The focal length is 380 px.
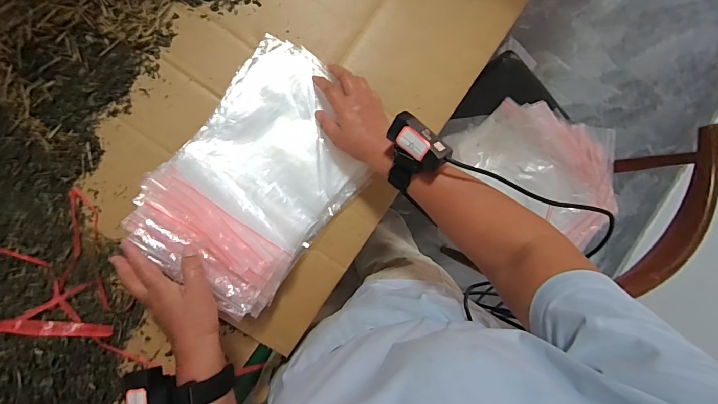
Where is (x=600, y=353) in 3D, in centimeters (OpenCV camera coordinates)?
(14.7, 9.2, 23.1)

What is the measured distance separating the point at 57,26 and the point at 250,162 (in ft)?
0.95

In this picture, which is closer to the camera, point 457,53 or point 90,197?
point 90,197

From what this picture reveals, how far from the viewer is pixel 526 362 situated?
23.7 cm

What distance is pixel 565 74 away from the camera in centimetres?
140.4

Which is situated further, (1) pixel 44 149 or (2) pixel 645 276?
(2) pixel 645 276

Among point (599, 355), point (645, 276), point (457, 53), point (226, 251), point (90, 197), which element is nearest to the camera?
point (599, 355)

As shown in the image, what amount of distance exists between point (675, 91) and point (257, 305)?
5.695 ft

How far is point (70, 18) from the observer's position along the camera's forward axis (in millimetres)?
481

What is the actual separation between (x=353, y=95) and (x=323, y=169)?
0.11m

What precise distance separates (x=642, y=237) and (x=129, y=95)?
5.086ft

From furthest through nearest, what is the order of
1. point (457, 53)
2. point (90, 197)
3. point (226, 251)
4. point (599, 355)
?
point (457, 53) > point (90, 197) > point (226, 251) > point (599, 355)

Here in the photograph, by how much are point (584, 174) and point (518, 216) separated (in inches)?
24.51

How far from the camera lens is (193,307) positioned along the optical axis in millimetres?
387

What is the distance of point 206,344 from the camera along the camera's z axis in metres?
0.39

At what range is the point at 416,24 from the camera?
555 mm

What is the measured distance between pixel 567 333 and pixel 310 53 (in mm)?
449

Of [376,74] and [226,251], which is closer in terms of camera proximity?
[226,251]

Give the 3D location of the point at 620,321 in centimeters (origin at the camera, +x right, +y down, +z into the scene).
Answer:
(17.3, 7.9, 25.1)

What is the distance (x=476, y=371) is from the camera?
23.2 cm

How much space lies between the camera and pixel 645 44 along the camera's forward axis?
1.42 m

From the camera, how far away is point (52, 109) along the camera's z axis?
477 mm

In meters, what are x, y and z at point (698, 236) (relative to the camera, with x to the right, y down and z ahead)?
(0.582, 0.058, 0.650)
